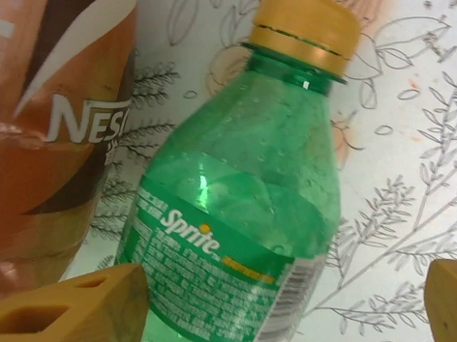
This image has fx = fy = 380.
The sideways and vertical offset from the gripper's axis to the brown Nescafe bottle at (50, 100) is 2.3 inches to the left and 1.6 inches up.
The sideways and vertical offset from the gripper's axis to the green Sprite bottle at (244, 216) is 0.4 inches to the left and 0.6 inches up.
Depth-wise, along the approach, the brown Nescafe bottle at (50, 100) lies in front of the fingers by 0.8 inches.
